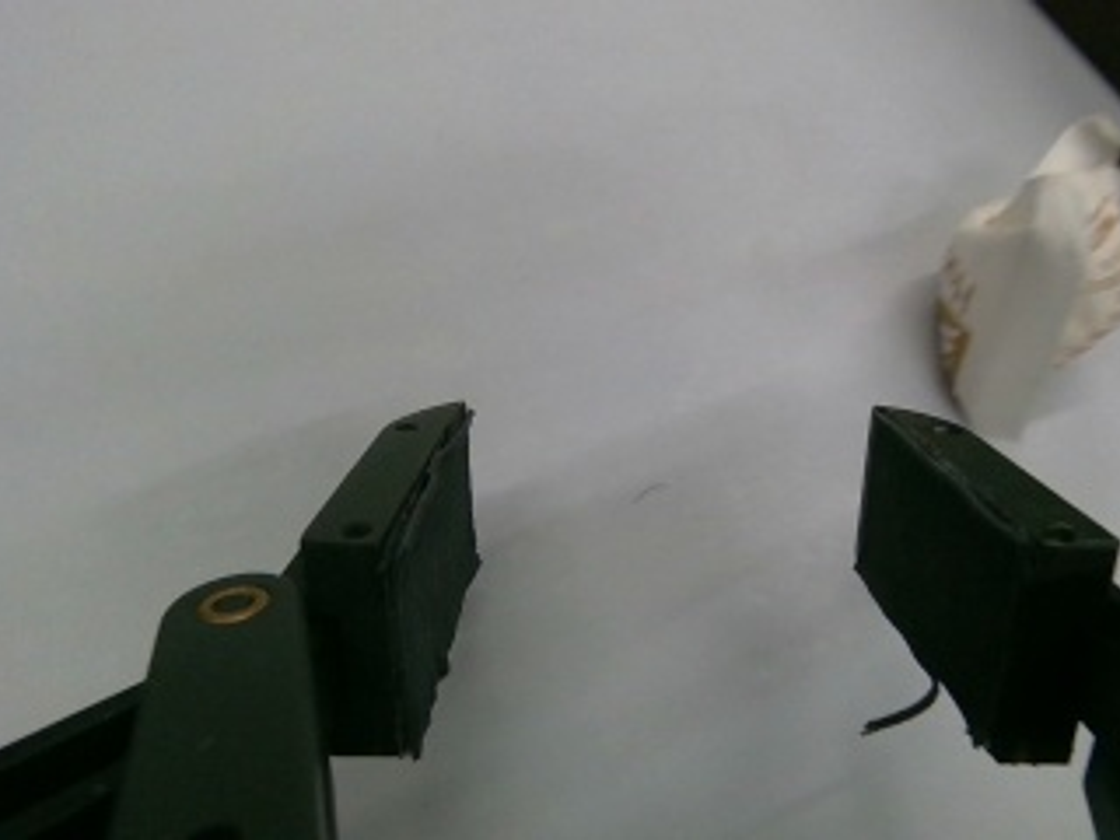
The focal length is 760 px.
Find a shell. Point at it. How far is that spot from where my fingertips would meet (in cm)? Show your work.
Where the fingertips would meet: at (667, 470), depth ≈ 11.4 cm
Shell: at (1037, 278), depth ≈ 11.7 cm
Forward = object depth − fingertip depth = 11.7 − 11.4 = 0.3 cm
Right of the fingertips ≈ 5.8 cm
Down from the fingertips ≈ -3.0 cm
Distance = √(forward² + right² + down²) = √(0.3² + 5.8² + (-3.0)²) = 6.5 cm
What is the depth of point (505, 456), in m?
0.126
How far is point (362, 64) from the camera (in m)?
0.153
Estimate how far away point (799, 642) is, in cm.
12.0
